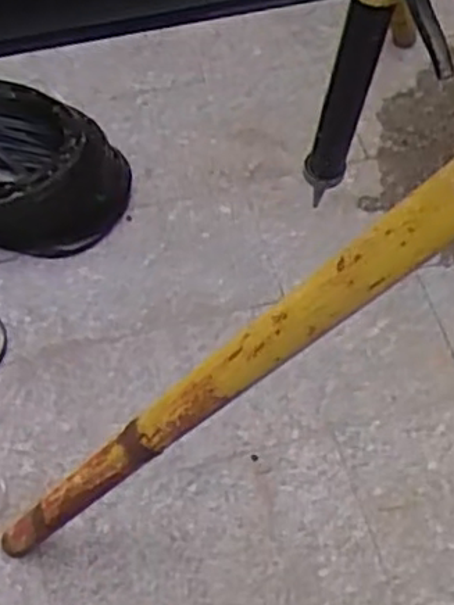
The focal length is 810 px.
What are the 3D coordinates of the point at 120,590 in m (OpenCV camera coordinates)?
(-0.190, 0.515, 1.406)

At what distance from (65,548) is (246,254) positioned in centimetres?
72.1

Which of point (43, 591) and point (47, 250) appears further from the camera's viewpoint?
point (47, 250)

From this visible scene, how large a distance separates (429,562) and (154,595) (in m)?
0.504

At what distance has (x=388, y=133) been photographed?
191.5 cm

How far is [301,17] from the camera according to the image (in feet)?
6.429

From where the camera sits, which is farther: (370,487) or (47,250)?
(47,250)

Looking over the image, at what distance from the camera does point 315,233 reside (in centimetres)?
175.4

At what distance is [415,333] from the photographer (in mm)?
1688

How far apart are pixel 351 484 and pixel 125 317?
0.563 metres

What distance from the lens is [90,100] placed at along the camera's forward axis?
6.400ft

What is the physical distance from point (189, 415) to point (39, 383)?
70.0 centimetres

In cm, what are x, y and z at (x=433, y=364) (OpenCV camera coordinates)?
(41.7, 12.7, 166.4)

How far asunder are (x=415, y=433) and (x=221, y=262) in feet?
1.755

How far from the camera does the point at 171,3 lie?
0.515 metres

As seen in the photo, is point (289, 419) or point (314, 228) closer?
point (289, 419)

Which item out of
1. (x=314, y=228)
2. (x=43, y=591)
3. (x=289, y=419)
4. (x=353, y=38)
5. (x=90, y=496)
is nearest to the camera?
(x=353, y=38)

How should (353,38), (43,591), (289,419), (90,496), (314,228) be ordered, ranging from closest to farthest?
(353,38)
(90,496)
(43,591)
(289,419)
(314,228)

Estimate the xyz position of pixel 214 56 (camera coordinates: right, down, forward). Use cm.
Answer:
(-3.2, -57.6, 195.9)

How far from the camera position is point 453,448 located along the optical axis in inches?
62.21

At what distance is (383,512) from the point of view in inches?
59.23

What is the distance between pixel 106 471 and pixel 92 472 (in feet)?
0.148

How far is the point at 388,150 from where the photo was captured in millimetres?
1926
